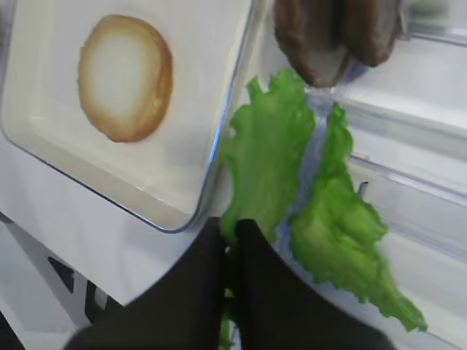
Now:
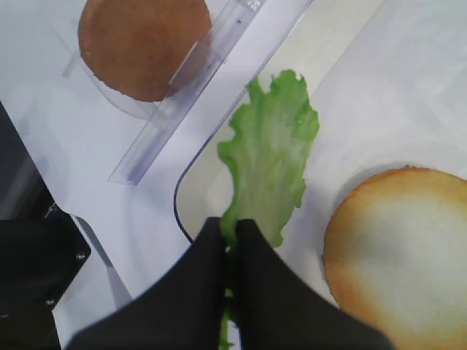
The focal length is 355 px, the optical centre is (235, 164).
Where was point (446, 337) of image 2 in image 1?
[140, 109]
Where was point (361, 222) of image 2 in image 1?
[90, 73]
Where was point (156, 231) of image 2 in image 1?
[13, 167]
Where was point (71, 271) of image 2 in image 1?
out of view
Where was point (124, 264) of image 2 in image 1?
[3, 204]
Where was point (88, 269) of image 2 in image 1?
out of view
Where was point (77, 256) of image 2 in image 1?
out of view
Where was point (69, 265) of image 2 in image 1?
out of view
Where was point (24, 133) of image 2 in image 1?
out of view
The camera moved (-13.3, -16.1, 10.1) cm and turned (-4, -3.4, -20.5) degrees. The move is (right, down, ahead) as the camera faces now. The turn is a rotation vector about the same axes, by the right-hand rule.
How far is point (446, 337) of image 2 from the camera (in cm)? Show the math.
Same point in image 1: (140, 109)
Lens distortion: small
Without the rotation = (140, 109) rotated by (4, 3.4, 20.5) degrees = (190, 58)
Shift in y = 58 - 337 = -279 px
Pixels from centre = 58 - 164 = -106 px
Depth = (focal length * move down - pixels from centre * move ahead) / shift = (355 * (-16.1) - (-106) * 10.1) / (-279) = (-5715.5 - (-1070.6)) / (-279) = -4644.9 / (-279) = 16.6 cm
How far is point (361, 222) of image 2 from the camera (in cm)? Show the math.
Same point in image 1: (90, 73)
Lens distortion: small
Without the rotation = (90, 73) rotated by (4, 3.4, 20.5) degrees = (156, 7)
Shift in y = 7 - 222 = -215 px
Pixels from centre = 7 - 164 = -157 px
Depth = (focal length * move down - pixels from centre * move ahead) / shift = (355 * (-16.1) - (-157) * 10.1) / (-215) = (-5715.5 - (-1585.7)) / (-215) = -4129.8 / (-215) = 19.2 cm
